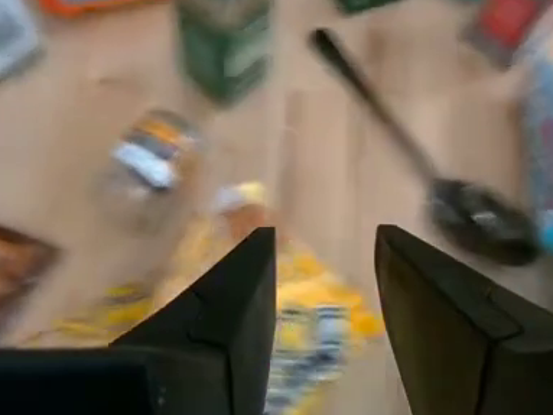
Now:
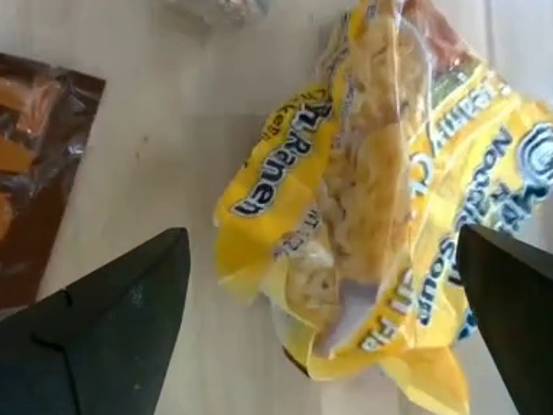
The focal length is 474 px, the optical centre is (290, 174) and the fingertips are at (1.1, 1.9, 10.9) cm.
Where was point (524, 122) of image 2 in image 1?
[314, 300]
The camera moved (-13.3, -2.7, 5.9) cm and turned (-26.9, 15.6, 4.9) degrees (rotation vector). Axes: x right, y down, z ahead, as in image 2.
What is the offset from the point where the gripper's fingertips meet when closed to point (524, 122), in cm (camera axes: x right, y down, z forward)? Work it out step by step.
Match in image 1: (314, 300)
Lens distortion: small
Without the rotation = (314, 300) rotated by (26.9, -15.6, -4.9) degrees = (182, 75)
Disparity in x = 182 - 524 = -342 px
Pixels from centre = 182 - 290 = -108 px
Depth = (focal length × move right - pixels from centre × move ahead) / disparity = (474 × (-13.3) - (-108) × 5.9) / (-342) = (-6304.2 - (-637.2)) / (-342) = -5667 / (-342) = 16.6 cm
Right of the camera = (x - centre x) × depth / focal length = (524 - 290) × 16.6 / 474 = 8.2 cm
Down from the camera = (y - centre y) × depth / focal length = (122 - 174) × 16.6 / 474 = -1.8 cm
Offset = (right, down, depth) - fingertips = (8.2, -1.8, 16.6) - (1.1, 1.9, 10.9) = (7.1, -3.7, 5.7) cm
Between the fingers? no
